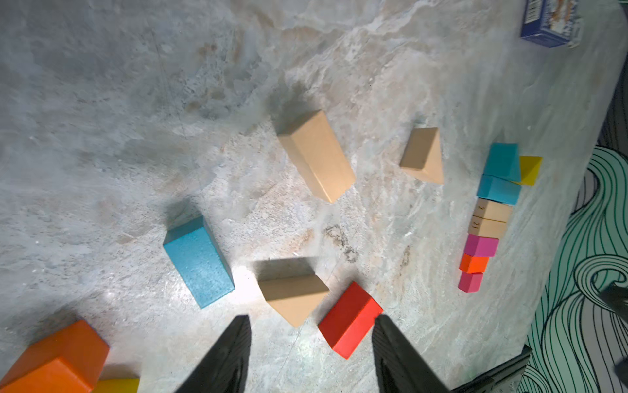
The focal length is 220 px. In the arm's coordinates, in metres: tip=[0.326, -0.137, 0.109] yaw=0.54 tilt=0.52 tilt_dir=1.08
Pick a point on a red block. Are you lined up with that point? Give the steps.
Red block: at (347, 322)
Spot straight below the gripper: (257, 242)
Gap right in the image ≈ 0.077 m
Gap up in the image ≈ -0.082 m
Image right, in the arm's axes = (cos(yaw), sin(yaw)) = (cos(0.54), sin(0.54)) = (0.858, 0.514)
Image up, in the arm's axes = (-sin(yaw), cos(yaw)) = (-0.514, 0.858)
Move = gap right × image right + gap up × image up = 0.077 × (0.858, 0.514) + (-0.082) × (-0.514, 0.858) = (0.108, -0.031) m
New position = tip + move = (0.326, -0.137) + (0.108, -0.031) = (0.434, -0.168) m
Distance to move = √(0.108² + (-0.031)²) = 0.112 m
Lined up (within 0.02 m)? 0.112 ≥ 0.02, so no
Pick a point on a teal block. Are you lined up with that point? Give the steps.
Teal block: at (190, 247)
Spot straight below the gripper: (257, 242)
Gap right in the image ≈ -0.046 m
Gap up in the image ≈ 0.014 m, ignoring height (the point only appears below the landing spot because of the viewpoint)
Image right, in the arm's axes = (cos(yaw), sin(yaw)) = (cos(0.54), sin(0.54)) = (0.858, 0.514)
Image up, in the arm's axes = (-sin(yaw), cos(yaw)) = (-0.514, 0.858)
Move = gap right × image right + gap up × image up = -0.046 × (0.858, 0.514) + 0.014 × (-0.514, 0.858) = (-0.047, -0.012) m
New position = tip + move = (0.326, -0.137) + (-0.047, -0.012) = (0.279, -0.149) m
Distance to move = √((-0.047)² + (-0.012)²) = 0.049 m
Lined up (within 0.02 m)? 0.049 ≥ 0.02, so no
